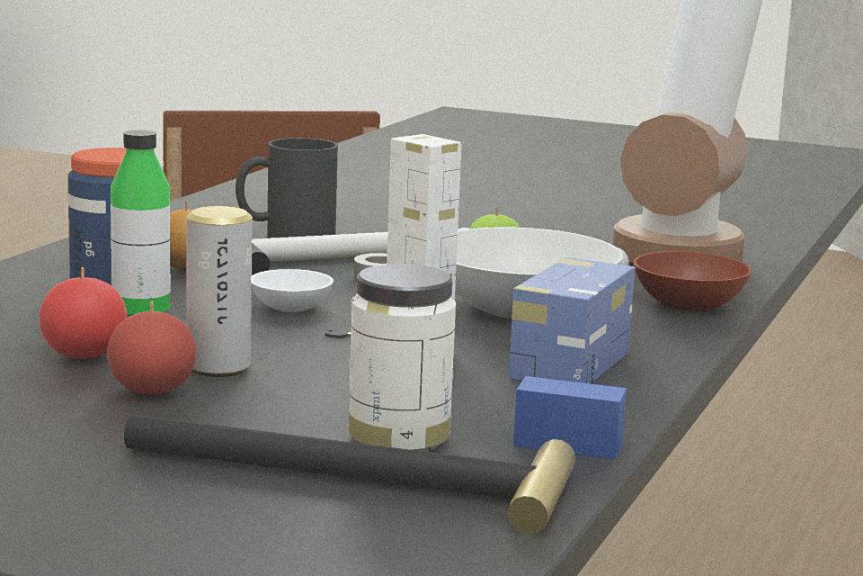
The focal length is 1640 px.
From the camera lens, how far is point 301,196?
70.15 inches

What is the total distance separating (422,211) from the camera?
1382 mm

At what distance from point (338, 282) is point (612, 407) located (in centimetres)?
52.1

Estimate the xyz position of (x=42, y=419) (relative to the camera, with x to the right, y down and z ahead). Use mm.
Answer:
(-294, 99, 1237)

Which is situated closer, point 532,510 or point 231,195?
point 532,510

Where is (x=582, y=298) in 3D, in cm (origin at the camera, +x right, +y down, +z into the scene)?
(12.3, 0.8, 133.1)

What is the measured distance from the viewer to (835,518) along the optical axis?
138.24 inches

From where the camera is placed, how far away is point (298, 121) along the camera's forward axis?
3176 millimetres

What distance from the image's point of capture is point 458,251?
1.633 meters

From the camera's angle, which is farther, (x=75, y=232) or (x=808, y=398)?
(x=808, y=398)

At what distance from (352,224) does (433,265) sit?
1.702ft

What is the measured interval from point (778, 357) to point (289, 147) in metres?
3.031

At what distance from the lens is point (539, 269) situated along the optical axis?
5.412 feet

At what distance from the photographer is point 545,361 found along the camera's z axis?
135.7 cm

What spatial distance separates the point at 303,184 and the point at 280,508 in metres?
0.736

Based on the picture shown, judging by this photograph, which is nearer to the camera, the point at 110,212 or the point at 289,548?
the point at 289,548

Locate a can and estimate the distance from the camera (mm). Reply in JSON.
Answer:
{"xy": [219, 289], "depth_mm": 1326}

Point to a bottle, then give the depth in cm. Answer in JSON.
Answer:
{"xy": [140, 226], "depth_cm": 149.4}

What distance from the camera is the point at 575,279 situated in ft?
4.555
